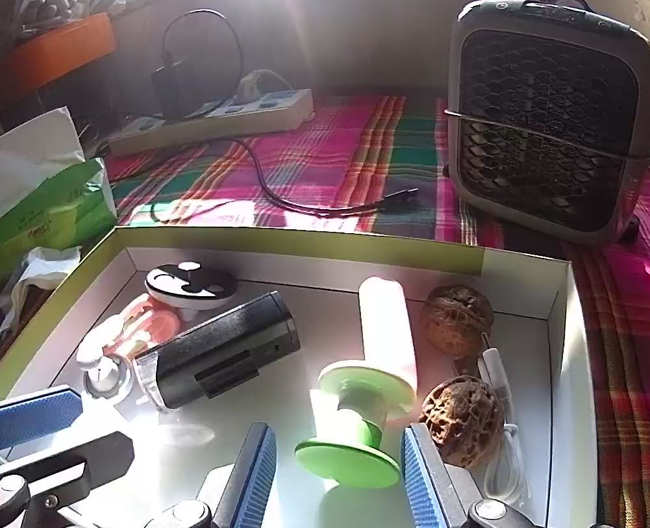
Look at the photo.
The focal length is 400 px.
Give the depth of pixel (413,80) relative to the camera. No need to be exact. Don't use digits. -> Forty-nine centimetres
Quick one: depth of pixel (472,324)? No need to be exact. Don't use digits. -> Fourteen centimetres
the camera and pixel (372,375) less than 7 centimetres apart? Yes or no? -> No
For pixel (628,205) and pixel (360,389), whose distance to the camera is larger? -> Pixel (628,205)
